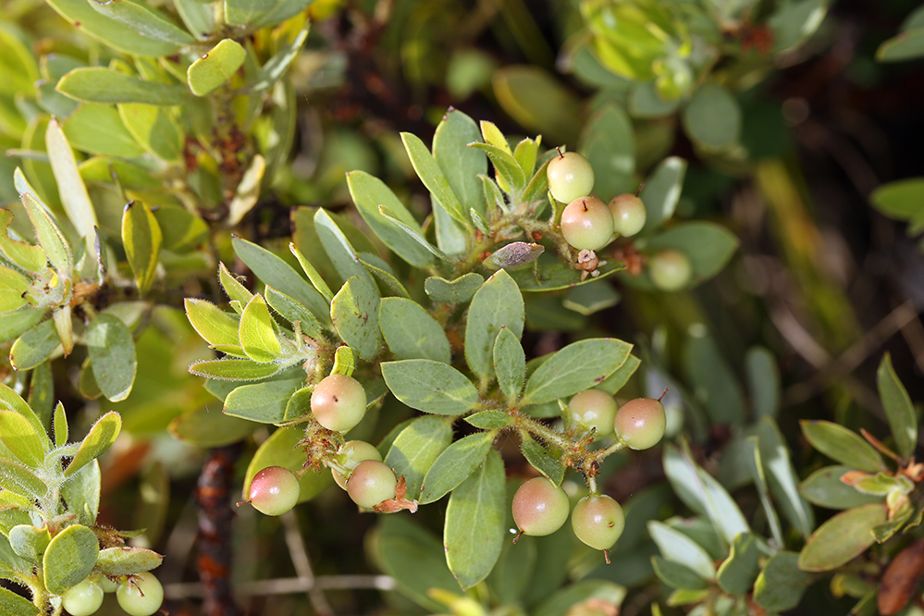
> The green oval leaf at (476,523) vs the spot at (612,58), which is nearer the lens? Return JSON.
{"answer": "green oval leaf at (476,523)"}
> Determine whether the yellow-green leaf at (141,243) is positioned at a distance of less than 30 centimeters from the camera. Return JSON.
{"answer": true}
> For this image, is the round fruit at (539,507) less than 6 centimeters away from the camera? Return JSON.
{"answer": false}
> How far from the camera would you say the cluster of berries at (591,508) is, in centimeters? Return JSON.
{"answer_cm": 13.2}
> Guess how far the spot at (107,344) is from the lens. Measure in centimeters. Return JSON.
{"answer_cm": 14.8}
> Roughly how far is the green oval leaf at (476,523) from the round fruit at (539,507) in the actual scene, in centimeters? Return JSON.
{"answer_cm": 1.3}
